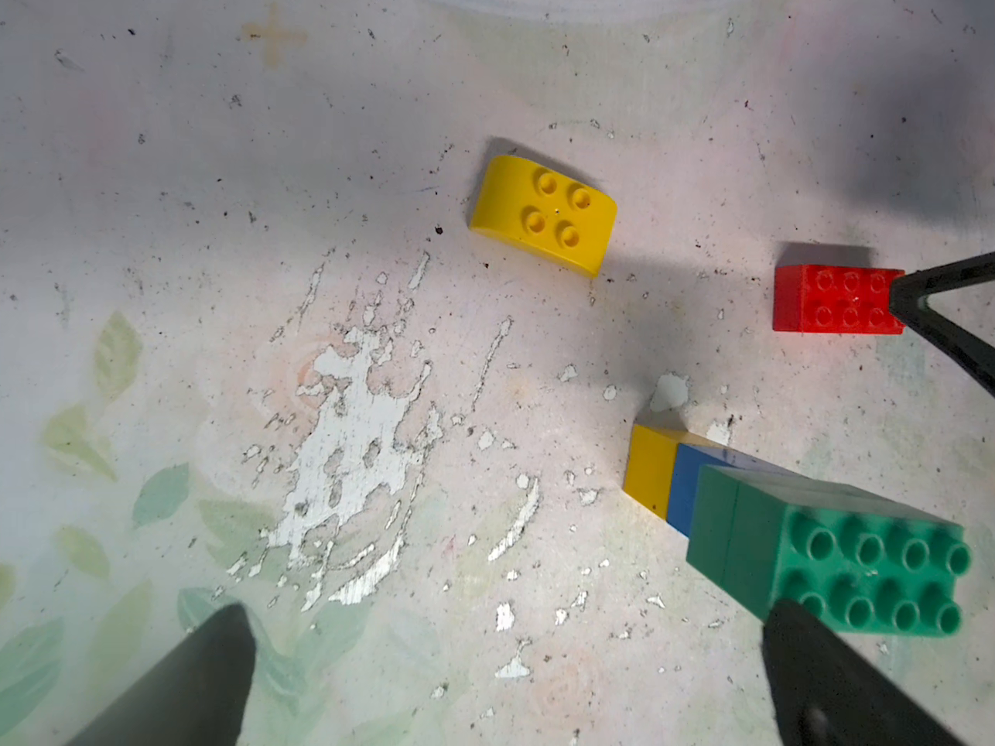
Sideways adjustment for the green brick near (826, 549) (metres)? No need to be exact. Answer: Right 0.08 metres
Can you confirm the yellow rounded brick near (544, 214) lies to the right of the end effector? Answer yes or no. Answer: Yes
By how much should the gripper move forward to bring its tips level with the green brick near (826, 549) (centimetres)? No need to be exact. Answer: 3 centimetres
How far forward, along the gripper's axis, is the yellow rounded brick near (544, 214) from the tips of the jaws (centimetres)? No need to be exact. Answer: 15 centimetres
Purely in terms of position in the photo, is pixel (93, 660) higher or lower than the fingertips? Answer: Lower
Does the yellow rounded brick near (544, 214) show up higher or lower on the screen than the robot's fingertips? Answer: Higher
